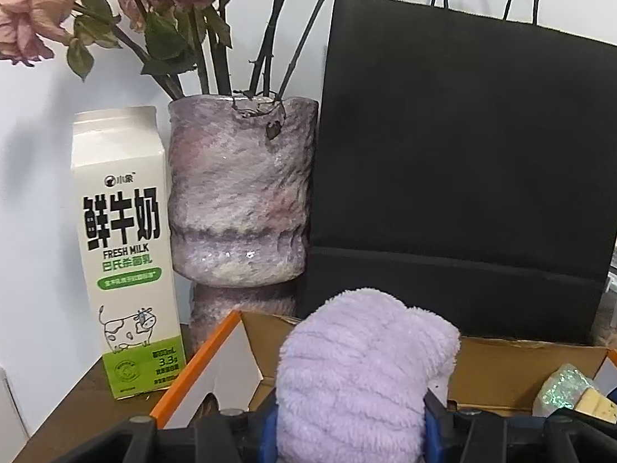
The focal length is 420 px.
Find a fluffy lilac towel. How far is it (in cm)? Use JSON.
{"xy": [360, 394], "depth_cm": 11.9}
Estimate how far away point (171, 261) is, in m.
0.30
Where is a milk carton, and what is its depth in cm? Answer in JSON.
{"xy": [124, 255], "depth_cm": 27.4}
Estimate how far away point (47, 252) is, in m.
0.45
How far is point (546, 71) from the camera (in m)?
0.26
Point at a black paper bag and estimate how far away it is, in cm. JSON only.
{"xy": [466, 171], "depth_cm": 29.5}
